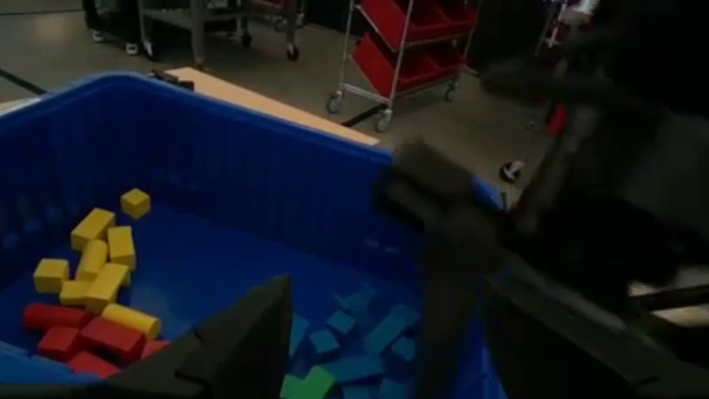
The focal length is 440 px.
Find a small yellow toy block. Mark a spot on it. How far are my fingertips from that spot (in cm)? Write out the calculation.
Where the fingertips would meet: pixel (392, 295), depth ≈ 11.0 cm
Small yellow toy block: pixel (52, 269), depth ≈ 53.4 cm
Forward = object depth - fingertip depth = 53.4 - 11.0 = 42.4 cm
Right of the fingertips ≈ -37.4 cm
Down from the fingertips ≈ 4.4 cm
Distance = √(forward² + right² + down²) = √(42.4² + (-37.4)² + 4.4²) = 56.7 cm
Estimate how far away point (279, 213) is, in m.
0.666
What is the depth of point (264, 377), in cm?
8.3
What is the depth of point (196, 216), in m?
0.710
